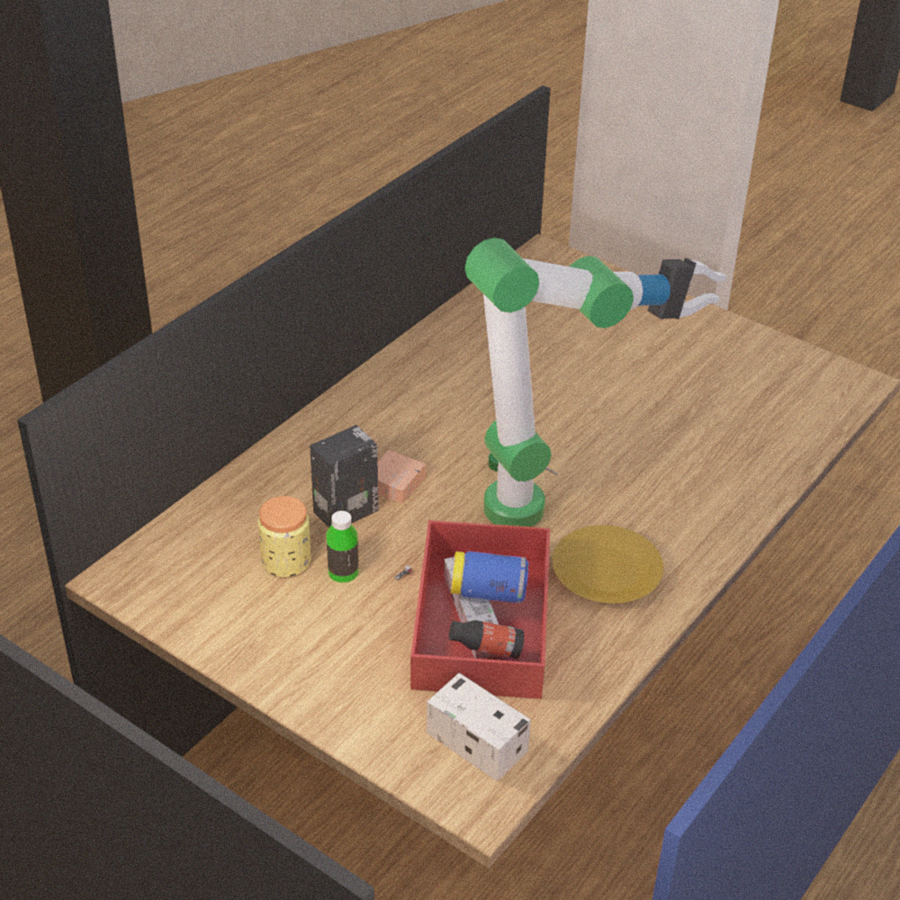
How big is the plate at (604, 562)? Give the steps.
Real size ≈ 18.2 cm
Opposite edges: (554, 553), (662, 574)
Size in the image = sqrt((662 - 554)^2 + (574 - 553)^2) = 110 px
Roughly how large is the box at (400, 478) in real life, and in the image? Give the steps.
Real size ≈ 7.4 cm
Opposite edges: (378, 470), (418, 485)
Size in the image = sqrt((418 - 378)^2 + (485 - 470)^2) = 43 px
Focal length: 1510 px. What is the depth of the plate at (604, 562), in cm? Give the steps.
Distance = focal length * real size / size in the image = 1510 * 18.2 / 110 = 249.8 cm
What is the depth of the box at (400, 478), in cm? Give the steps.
Distance = focal length * real size / size in the image = 1510 * 7.4 / 43 = 259.9 cm
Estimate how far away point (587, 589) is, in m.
2.451
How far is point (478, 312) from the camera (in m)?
3.062
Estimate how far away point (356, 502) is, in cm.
255.2
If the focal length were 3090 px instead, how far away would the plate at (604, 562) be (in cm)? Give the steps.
Distance = focal length * real size / size in the image = 3090 * 18.2 / 110 = 511.3 cm
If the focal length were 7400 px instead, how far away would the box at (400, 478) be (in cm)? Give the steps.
Distance = focal length * real size / size in the image = 7400 * 7.4 / 43 = 1273.5 cm
